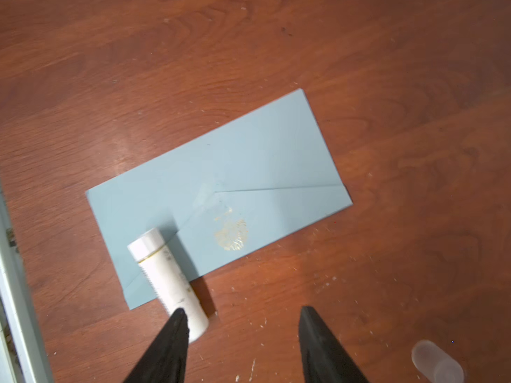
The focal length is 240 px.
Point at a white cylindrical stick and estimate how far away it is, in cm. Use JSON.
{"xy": [165, 272], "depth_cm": 19.9}
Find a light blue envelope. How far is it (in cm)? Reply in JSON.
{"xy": [249, 163], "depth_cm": 22.0}
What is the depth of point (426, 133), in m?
0.221
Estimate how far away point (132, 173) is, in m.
0.222
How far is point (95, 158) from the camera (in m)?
0.225
